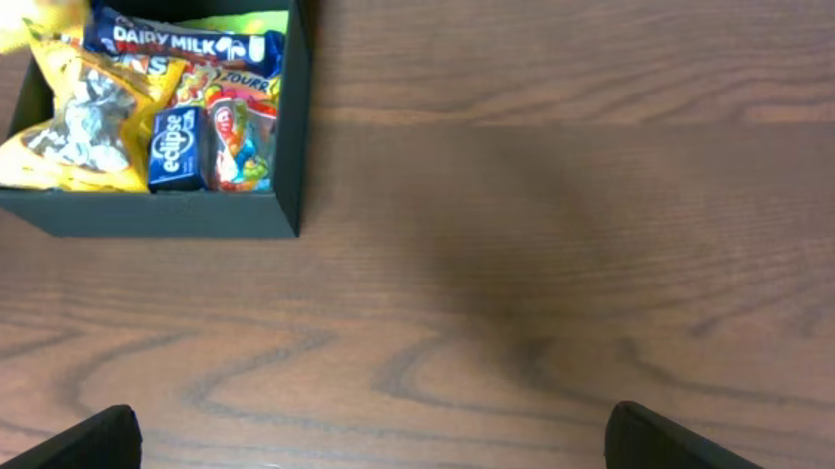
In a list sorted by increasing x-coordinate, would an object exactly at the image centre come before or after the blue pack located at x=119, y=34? after
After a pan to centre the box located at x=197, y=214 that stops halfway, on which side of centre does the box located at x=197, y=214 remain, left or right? left
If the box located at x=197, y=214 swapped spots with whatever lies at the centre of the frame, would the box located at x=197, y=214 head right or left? right
